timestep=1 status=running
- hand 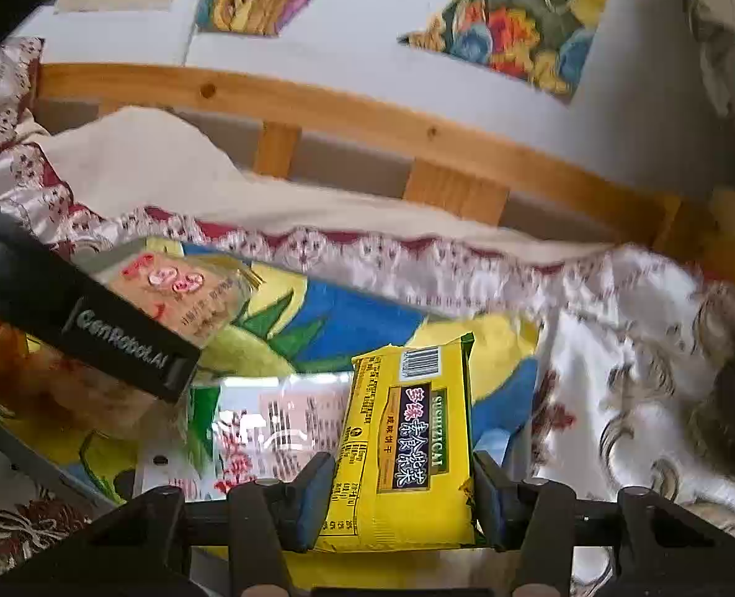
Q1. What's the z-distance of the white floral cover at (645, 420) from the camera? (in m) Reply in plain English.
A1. Around 0.247m.

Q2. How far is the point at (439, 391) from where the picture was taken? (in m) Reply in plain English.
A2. The camera is 0.152m from the point at (439, 391).

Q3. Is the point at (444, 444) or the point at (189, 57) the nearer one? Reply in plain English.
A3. Should be the point at (444, 444).

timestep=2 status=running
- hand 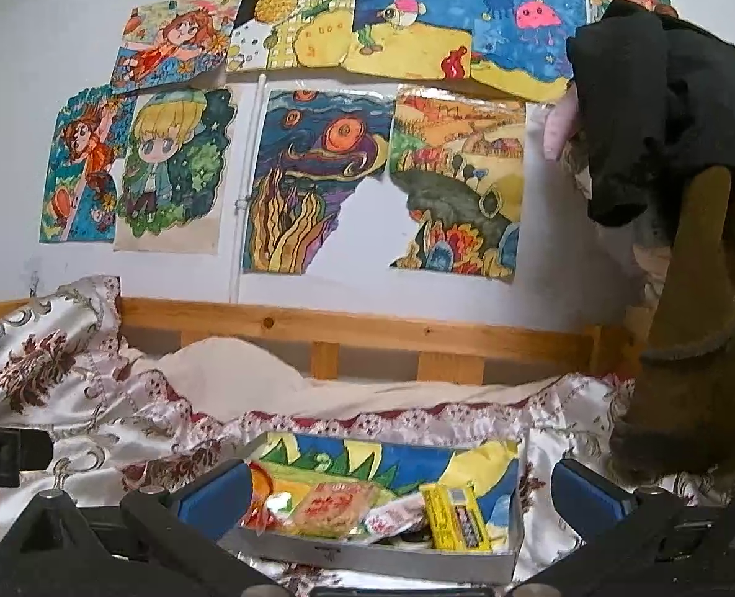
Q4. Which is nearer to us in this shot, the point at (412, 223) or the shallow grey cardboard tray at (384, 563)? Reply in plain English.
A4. Closer: the shallow grey cardboard tray at (384, 563)

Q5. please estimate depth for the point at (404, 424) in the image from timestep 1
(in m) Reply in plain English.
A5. That's 0.143m.

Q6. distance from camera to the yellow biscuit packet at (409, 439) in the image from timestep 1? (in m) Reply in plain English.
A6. Around 0.137m.

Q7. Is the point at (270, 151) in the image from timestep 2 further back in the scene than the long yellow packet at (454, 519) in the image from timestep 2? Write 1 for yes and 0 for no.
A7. 1

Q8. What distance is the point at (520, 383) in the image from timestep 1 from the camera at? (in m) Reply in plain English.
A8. Its depth is about 0.262m.

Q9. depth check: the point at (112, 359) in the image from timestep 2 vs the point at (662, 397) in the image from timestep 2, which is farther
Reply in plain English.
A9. The point at (112, 359) in the image from timestep 2.

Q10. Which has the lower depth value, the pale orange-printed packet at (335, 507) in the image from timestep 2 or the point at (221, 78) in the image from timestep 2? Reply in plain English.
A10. The pale orange-printed packet at (335, 507) in the image from timestep 2, it seems.

